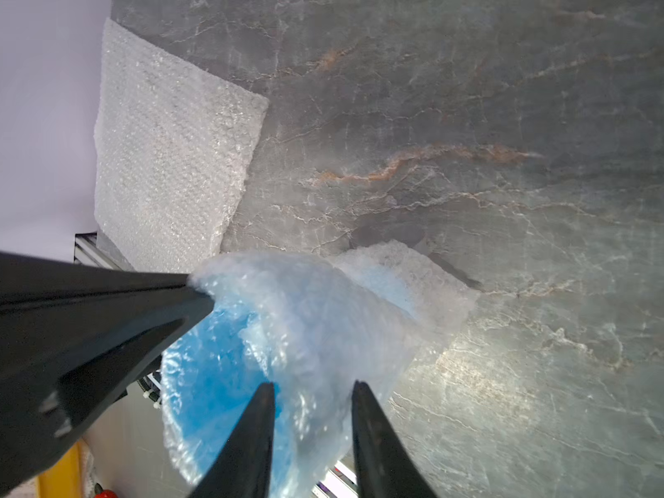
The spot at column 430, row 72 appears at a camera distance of 21.9 centimeters.
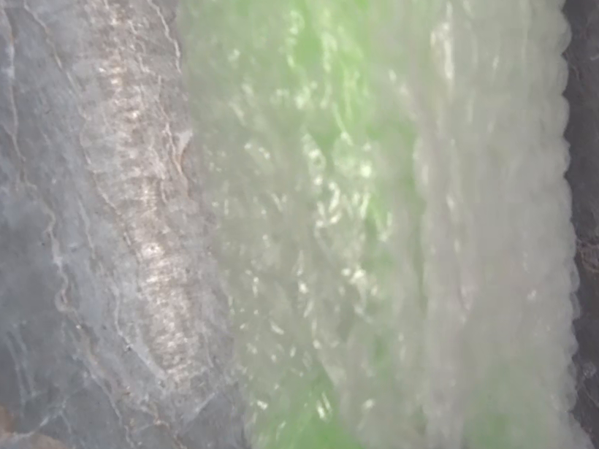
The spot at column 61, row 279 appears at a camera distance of 18.3 centimeters.
